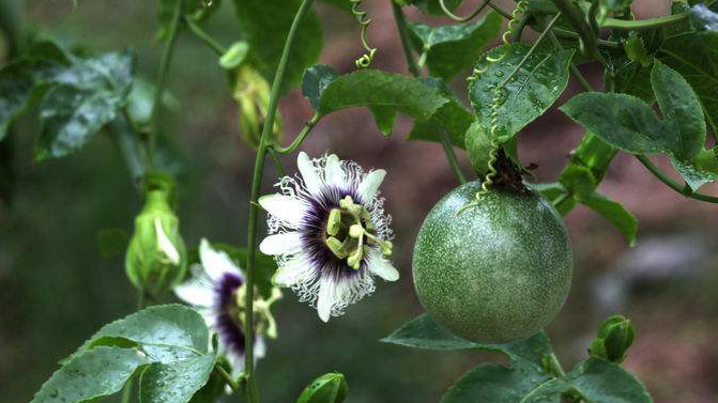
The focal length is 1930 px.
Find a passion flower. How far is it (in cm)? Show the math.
Pixel: (330, 232)
Opposite edges: (320, 158), (338, 312)
Apparent span = sqrt((338 - 320)^2 + (312 - 158)^2) = 155 px
Physical span: about 6.1 cm
Depth = focal length * physical span / apparent span = 1930 * 6.1 / 155 = 76.0 cm
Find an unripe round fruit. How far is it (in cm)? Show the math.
Pixel: (492, 263)
Opposite edges: (414, 250), (570, 277)
Apparent span = sqrt((570 - 414)^2 + (277 - 250)^2) = 158 px
Physical span: about 5.8 cm
Depth = focal length * physical span / apparent span = 1930 * 5.8 / 158 = 70.8 cm
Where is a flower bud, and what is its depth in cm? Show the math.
Pixel: (155, 242)
Opposite edges: (151, 294), (162, 174)
Apparent span = sqrt((162 - 151)^2 + (294 - 174)^2) = 121 px
Physical span: about 5.6 cm
Depth = focal length * physical span / apparent span = 1930 * 5.6 / 121 = 89.3 cm
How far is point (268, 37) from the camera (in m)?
1.000
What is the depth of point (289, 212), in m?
0.756
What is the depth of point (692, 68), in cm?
70.9
